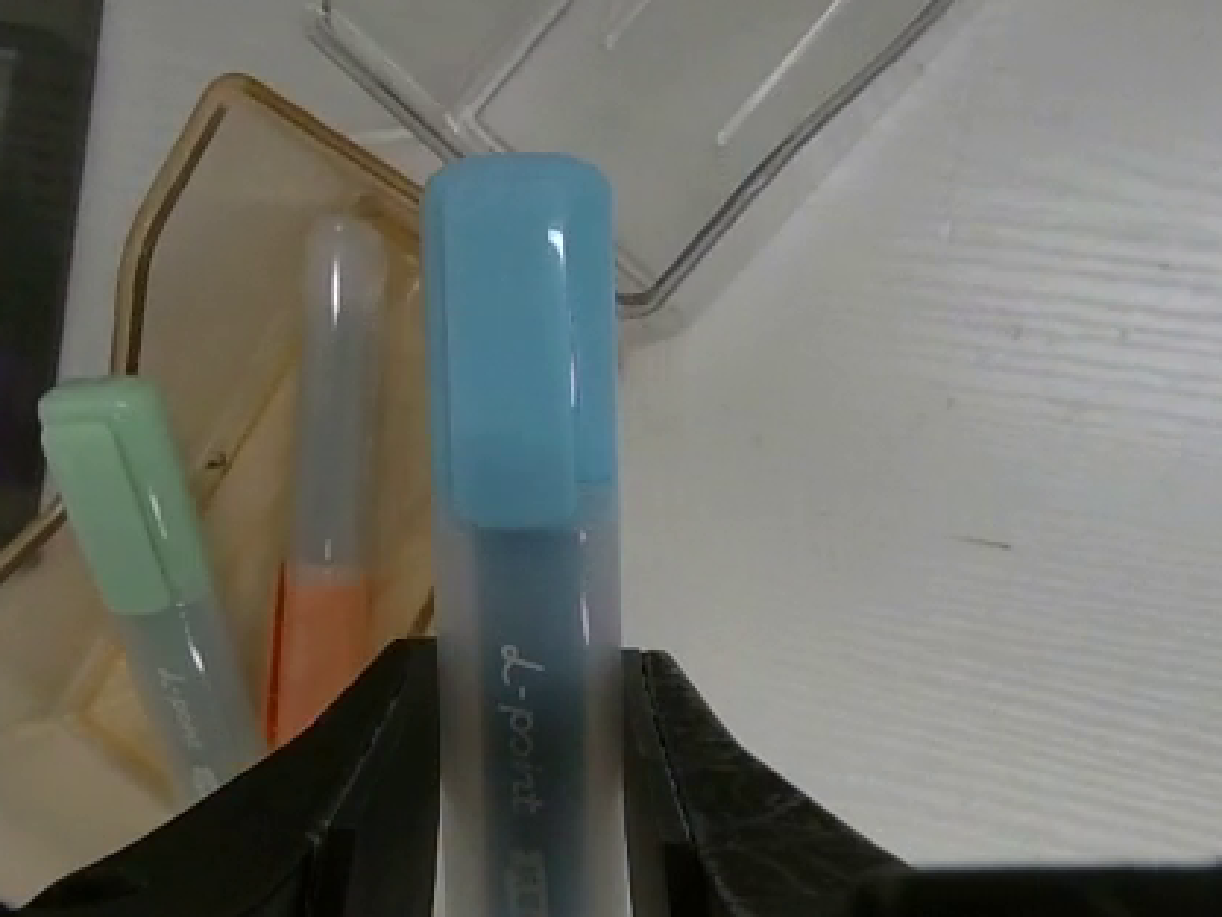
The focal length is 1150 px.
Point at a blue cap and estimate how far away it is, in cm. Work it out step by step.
Position in the image: (517, 227)
Edge pixels: (516, 155), (527, 527)
Apparent size = sqrt((527 - 516)**2 + (527 - 155)**2) = 372 px
Physical size ~ 4.3 cm
Depth = focal length * physical size / apparent size = 1150 * 4.3 / 372 = 13.3 cm
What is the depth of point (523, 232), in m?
0.131
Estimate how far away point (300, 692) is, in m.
0.242
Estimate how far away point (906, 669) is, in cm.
24.4
